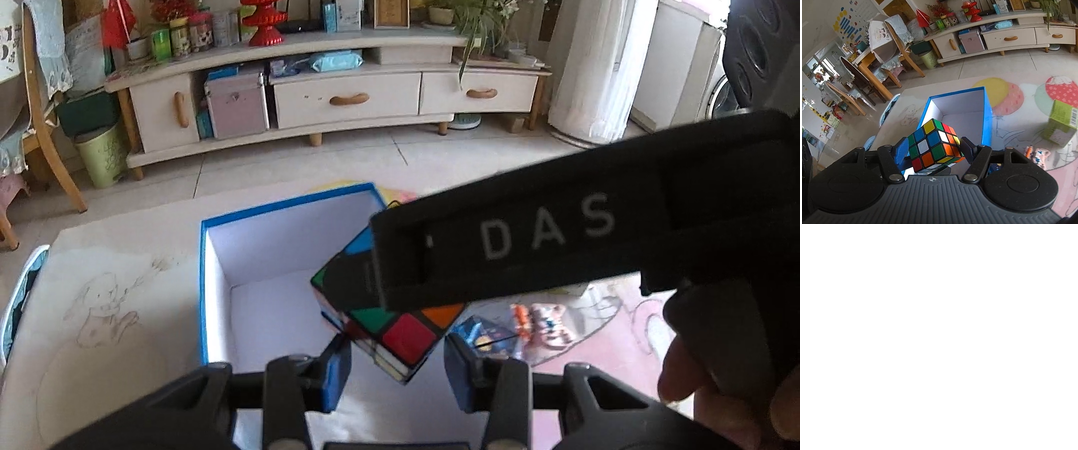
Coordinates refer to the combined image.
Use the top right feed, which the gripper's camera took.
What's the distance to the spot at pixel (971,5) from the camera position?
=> It's about 85.7 cm away.
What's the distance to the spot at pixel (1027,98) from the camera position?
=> It's about 30.6 cm away.
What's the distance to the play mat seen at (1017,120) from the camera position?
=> It's about 28.8 cm away.
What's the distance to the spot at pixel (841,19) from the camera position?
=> It's about 157.4 cm away.
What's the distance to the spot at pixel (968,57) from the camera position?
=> It's about 143.9 cm away.
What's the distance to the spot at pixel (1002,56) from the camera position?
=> It's about 115.0 cm away.
